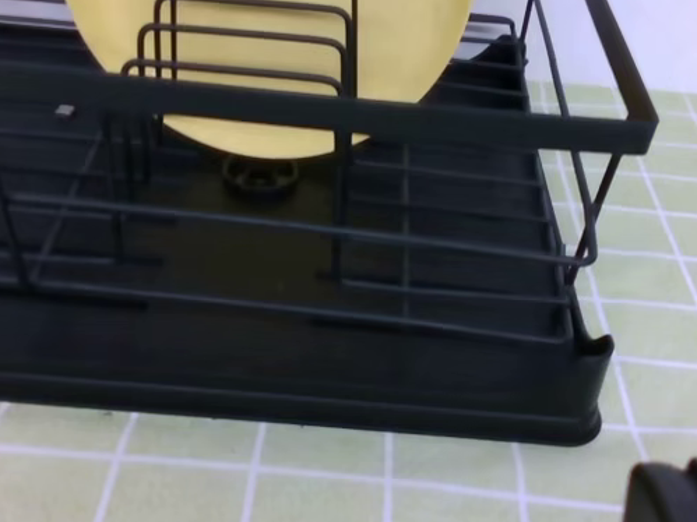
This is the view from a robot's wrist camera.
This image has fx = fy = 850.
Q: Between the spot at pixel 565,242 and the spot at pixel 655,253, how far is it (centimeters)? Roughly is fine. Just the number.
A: 5
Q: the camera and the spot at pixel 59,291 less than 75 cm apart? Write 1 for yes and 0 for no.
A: 1
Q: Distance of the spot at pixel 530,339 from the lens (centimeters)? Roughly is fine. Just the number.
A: 36
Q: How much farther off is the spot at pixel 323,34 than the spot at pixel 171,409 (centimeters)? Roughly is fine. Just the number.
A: 10
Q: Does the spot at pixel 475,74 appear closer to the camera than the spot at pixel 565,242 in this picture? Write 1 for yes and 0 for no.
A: 0
